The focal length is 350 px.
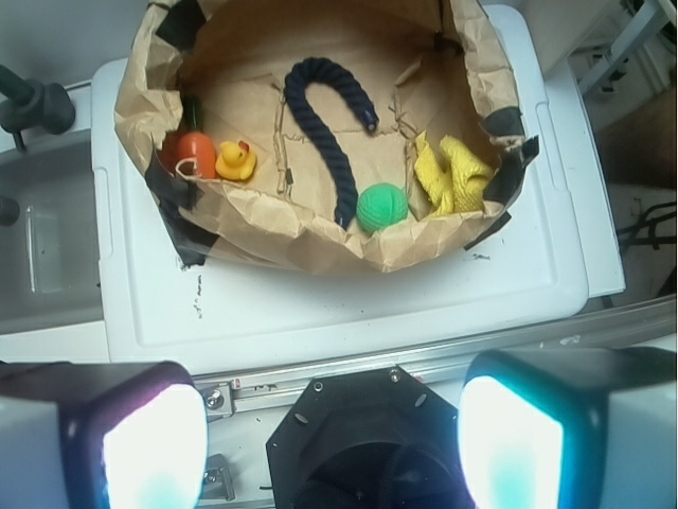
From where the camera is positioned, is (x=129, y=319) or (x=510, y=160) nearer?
(x=510, y=160)

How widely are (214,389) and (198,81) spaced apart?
0.895 ft

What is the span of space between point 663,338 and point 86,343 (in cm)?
52.7

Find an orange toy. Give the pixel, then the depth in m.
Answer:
(191,152), 0.278 m

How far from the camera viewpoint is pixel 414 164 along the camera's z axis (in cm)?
29.2

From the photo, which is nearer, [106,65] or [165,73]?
[165,73]

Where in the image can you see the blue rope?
(311, 122)

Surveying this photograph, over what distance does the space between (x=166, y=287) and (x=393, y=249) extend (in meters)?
0.202

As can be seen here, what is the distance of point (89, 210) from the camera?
0.312 m

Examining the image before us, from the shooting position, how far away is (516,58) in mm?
311

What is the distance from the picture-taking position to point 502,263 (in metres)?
0.298

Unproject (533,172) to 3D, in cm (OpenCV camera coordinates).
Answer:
(19.0, -7.8, 30.4)

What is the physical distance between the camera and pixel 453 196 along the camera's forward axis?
0.261 meters

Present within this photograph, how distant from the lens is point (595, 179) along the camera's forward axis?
1.000 feet

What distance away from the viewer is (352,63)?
1.014 feet

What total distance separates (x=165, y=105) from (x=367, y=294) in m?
0.203

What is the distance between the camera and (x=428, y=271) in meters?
0.298

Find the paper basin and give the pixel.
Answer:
(265,228)

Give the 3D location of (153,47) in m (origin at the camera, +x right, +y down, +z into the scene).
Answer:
(-0.106, -0.133, 0.209)
